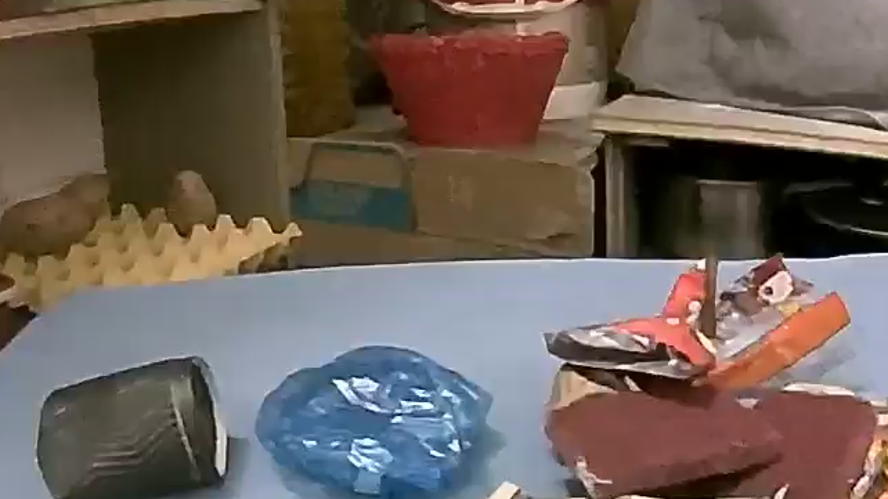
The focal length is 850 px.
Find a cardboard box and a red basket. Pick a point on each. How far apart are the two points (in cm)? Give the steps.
Cardboard box: at (368, 195), depth ~ 93.9 cm
Red basket: at (476, 89), depth ~ 90.7 cm
Difference in the image plane ~ 16.5 cm
Depth difference = 93.9 - 90.7 = 3.2 cm
Distance = sqrt(difference in the image plane**2 + depth difference**2) = sqrt(16.5**2 + 3.2**2) = 16.8 cm
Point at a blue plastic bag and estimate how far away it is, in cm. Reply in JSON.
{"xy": [376, 419], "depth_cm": 35.3}
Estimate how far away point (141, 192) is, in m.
1.05
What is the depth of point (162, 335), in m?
0.55
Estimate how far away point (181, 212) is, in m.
0.95
